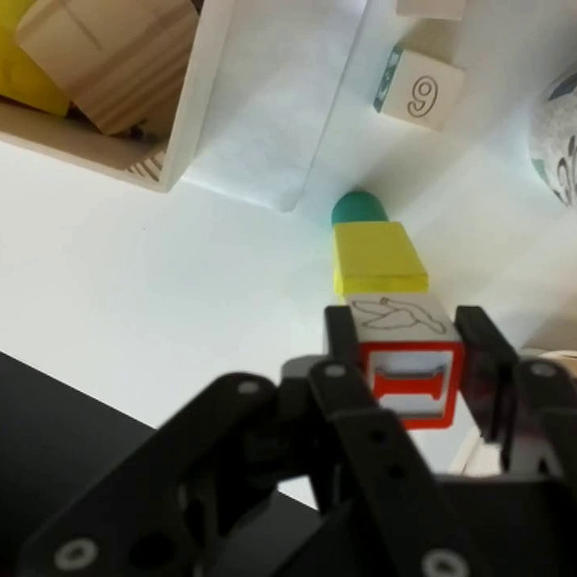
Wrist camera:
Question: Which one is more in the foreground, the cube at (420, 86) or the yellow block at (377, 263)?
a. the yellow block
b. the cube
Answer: a

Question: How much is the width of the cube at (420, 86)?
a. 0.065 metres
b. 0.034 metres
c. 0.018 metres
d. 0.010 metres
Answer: b

